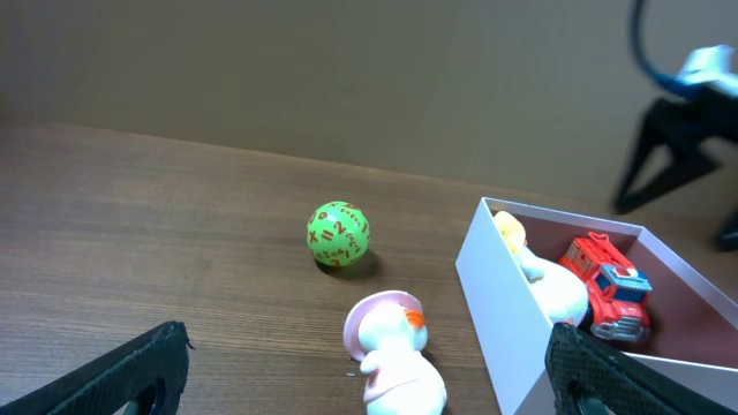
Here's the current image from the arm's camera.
### On the horizontal interval spanning the centers of the green ball and the red toy truck, which end, left or right, is the red toy truck at?
right

### Reading across the image the way English is read, which one comes later, the green ball or the red toy truck?
the red toy truck

